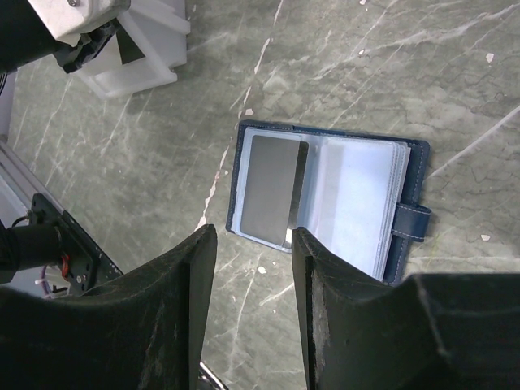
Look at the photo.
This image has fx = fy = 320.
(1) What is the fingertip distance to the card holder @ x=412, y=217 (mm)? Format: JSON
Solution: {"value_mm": 111}
